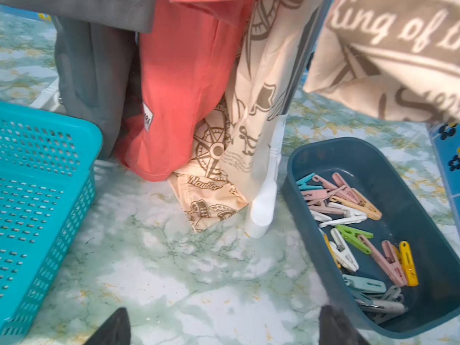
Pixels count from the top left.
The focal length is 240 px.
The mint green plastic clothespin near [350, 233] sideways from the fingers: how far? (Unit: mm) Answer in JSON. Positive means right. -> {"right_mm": 198}
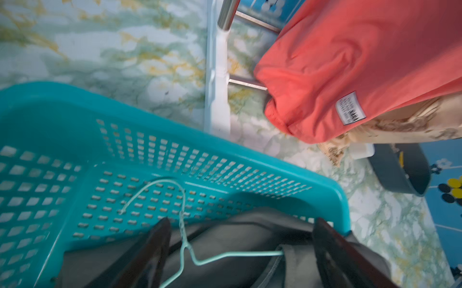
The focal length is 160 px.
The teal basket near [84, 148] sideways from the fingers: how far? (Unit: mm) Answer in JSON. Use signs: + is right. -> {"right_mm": -161}
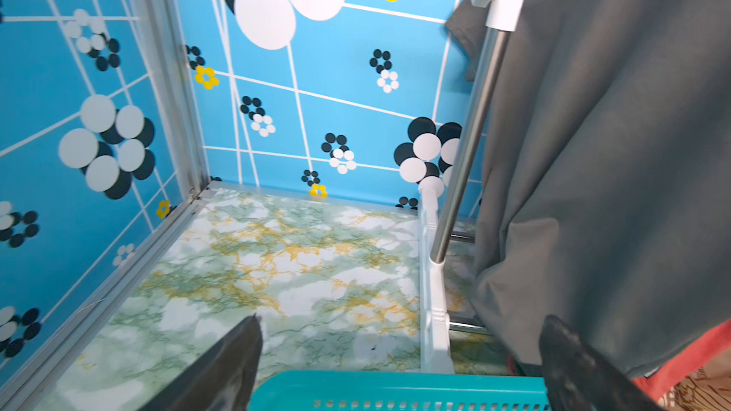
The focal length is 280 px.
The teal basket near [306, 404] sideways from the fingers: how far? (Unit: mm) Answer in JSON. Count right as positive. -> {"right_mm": -76}
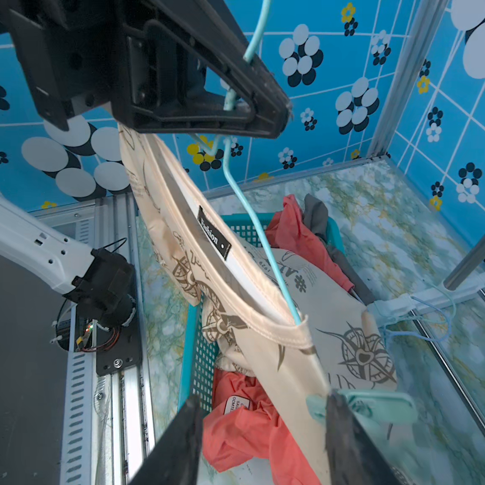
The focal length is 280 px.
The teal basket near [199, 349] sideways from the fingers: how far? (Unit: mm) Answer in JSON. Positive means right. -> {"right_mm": -87}
